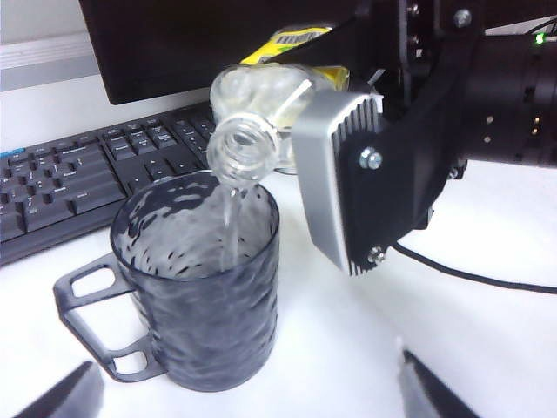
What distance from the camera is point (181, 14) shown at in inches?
11.21

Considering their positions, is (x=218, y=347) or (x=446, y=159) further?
(x=218, y=347)

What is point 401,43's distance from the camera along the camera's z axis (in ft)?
0.537

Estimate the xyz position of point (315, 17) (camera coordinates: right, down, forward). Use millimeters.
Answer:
(25, -161, 332)

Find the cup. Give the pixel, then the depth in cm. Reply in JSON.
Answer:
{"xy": [205, 286], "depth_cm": 16.3}

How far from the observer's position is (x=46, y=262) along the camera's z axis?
0.944 ft

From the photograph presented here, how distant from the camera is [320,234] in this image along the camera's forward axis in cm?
15.6

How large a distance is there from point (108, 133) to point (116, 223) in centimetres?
22.9

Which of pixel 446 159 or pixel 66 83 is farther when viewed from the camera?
pixel 66 83

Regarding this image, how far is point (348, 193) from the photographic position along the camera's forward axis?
0.134 metres

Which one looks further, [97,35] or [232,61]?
[232,61]

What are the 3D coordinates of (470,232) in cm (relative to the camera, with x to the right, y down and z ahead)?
(14.8, 1.8, 31.8)

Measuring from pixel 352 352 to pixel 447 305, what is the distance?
7.6 centimetres

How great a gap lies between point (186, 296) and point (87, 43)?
0.983 ft

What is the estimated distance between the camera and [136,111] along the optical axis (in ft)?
1.332

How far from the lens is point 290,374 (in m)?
0.227

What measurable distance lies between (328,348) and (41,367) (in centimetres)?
16.6

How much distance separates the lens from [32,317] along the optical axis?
0.252 metres
